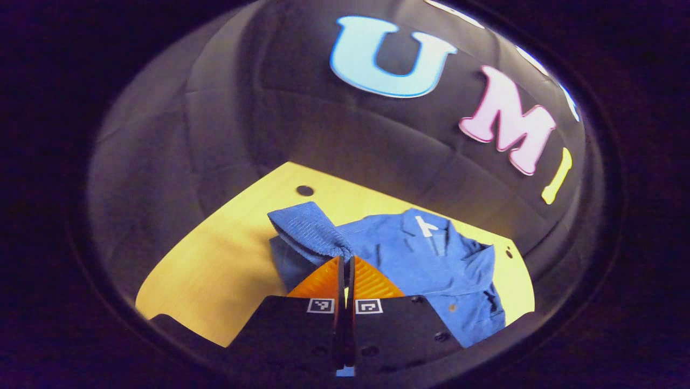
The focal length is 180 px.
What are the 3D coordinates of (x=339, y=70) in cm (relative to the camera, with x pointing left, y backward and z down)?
(1.1, -27.5, -31.4)

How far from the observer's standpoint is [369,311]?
6.4cm

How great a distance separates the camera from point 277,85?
1.053ft

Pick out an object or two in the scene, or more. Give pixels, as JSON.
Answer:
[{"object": "jacket", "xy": [426, 259]}]

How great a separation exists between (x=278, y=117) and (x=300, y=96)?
93mm

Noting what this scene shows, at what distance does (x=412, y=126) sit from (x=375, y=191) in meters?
0.233

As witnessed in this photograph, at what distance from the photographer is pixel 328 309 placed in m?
0.066

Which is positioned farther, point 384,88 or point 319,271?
point 384,88

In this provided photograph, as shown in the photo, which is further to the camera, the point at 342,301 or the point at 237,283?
the point at 237,283

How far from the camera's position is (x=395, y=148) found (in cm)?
39.0

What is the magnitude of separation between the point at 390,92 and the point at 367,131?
0.389 feet

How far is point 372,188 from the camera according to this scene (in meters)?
0.496

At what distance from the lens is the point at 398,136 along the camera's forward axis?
36.6 centimetres

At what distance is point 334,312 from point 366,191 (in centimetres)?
43.6

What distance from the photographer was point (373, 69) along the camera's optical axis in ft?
0.849

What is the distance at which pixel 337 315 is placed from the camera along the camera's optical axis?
0.207 ft

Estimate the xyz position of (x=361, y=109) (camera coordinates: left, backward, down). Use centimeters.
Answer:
(-4.0, -33.7, -22.9)

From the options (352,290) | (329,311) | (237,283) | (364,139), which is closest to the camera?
(329,311)
